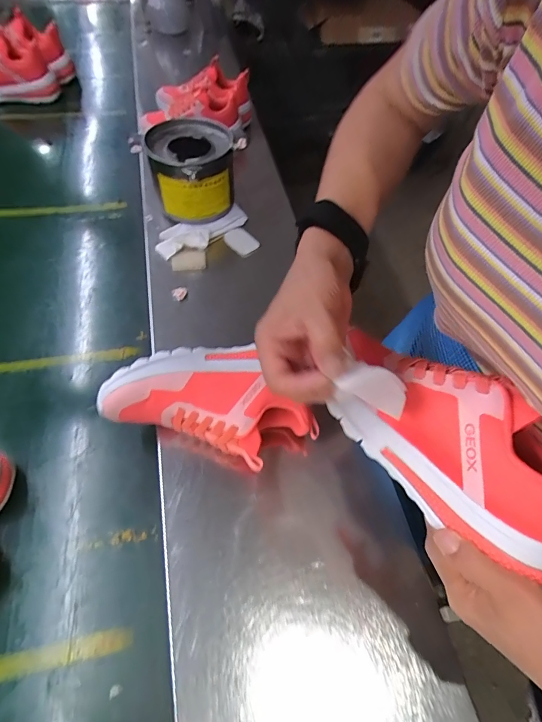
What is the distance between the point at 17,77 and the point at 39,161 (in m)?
0.232

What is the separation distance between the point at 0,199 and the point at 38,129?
340 mm

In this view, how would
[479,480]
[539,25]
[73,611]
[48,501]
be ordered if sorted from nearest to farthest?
[539,25]
[479,480]
[73,611]
[48,501]

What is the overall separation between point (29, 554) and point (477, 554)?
0.445 m

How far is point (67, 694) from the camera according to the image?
0.363 meters

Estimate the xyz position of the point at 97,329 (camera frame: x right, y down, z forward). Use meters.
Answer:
(-0.261, -0.047, 0.585)

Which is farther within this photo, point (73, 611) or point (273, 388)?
point (73, 611)

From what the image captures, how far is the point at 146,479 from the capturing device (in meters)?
0.483

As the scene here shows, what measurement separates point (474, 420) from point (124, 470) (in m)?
0.400

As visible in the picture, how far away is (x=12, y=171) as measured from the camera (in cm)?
108.3

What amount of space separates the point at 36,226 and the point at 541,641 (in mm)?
879

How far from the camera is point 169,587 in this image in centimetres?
38.9

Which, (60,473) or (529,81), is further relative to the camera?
(60,473)

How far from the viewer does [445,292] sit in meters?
0.249

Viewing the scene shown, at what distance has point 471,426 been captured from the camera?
0.263 metres

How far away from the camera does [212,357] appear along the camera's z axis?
438 millimetres

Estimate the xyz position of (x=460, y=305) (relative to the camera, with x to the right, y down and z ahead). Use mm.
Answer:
(118, -35, 242)

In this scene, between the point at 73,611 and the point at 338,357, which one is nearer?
the point at 338,357

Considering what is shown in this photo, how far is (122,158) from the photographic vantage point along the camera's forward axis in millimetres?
816

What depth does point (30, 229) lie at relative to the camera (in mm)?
723

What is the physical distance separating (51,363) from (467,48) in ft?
1.860

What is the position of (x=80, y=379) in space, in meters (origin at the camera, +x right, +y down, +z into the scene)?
(-0.266, 0.026, 0.542)

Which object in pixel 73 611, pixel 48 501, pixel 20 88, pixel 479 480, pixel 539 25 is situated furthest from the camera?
pixel 20 88
